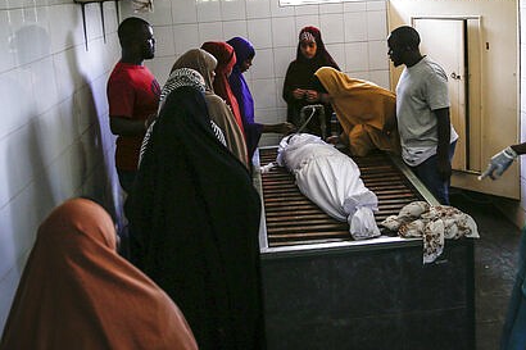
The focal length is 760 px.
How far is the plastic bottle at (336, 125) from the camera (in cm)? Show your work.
Opposite edges: (334, 112), (336, 135)
True size ~ 18.3 cm
Apparent size = sqrt((336 - 334)**2 + (135 - 112)**2) = 23 px
Distance = focal length * true size / apparent size = 760 * 18.3 / 23 = 604.7 cm
